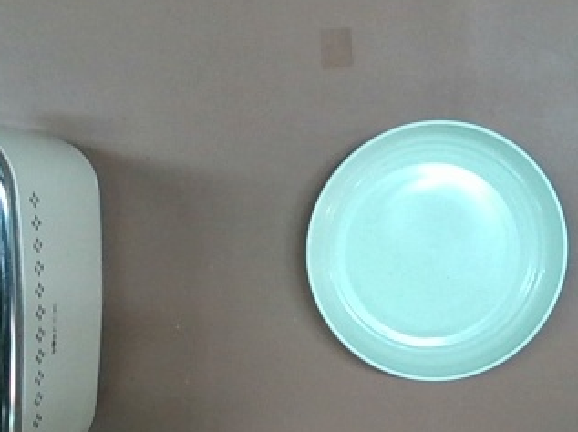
1. Point to the cream toaster, then give the depth in mm.
<44, 303>, 421 millimeters
2. Estimate depth: the mint-green plate at <436, 250>. Roughly is fine. Use a full sentence.
The mint-green plate at <436, 250> sits 548 millimeters from the camera.
